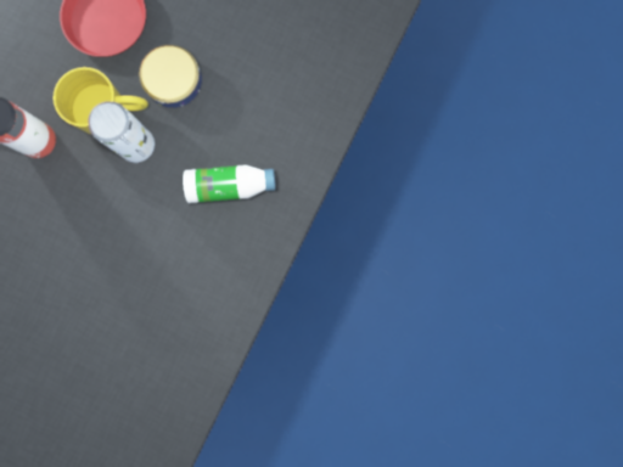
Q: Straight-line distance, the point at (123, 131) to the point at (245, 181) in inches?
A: 7
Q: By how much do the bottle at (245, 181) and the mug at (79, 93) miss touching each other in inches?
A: 4
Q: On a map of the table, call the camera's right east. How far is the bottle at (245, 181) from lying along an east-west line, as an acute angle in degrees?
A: 5
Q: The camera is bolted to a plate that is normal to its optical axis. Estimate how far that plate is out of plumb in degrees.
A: 85
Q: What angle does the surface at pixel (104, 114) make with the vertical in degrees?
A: 90
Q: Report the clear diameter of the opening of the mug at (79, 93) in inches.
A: 3
